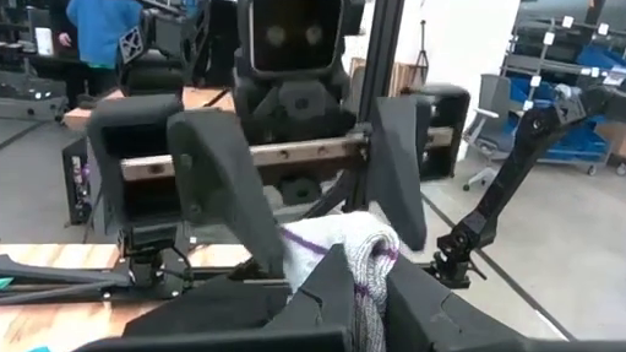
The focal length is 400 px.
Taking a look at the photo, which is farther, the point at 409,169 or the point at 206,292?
the point at 206,292

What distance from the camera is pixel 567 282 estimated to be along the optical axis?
2.67m

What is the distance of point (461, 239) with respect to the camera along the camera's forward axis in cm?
79.7

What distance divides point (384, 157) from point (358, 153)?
0.119 ft

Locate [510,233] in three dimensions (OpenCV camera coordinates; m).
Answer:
(1.732, 0.505, 3.356)

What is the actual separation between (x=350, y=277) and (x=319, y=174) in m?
0.14

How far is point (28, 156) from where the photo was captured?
364.0cm

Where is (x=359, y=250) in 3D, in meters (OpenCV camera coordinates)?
(0.011, 0.018, 0.095)

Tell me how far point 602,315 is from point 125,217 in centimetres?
300.1

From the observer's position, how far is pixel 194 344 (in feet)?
0.11

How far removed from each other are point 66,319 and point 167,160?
60.1cm

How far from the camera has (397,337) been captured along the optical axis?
74mm

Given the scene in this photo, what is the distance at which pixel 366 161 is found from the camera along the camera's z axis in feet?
0.71

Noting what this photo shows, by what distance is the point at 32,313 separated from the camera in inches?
25.50

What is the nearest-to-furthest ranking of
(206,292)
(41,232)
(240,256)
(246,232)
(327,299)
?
1. (327,299)
2. (246,232)
3. (206,292)
4. (240,256)
5. (41,232)

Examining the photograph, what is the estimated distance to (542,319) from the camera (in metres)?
2.27

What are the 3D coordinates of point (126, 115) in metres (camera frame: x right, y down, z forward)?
(-0.083, -0.027, 0.182)

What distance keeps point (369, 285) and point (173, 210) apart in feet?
0.49

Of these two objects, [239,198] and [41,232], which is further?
[41,232]

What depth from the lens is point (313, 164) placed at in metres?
0.22

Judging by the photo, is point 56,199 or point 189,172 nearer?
point 189,172

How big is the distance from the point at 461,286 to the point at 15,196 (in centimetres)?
318.8

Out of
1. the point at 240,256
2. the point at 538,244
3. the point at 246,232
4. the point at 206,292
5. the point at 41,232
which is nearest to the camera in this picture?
the point at 246,232
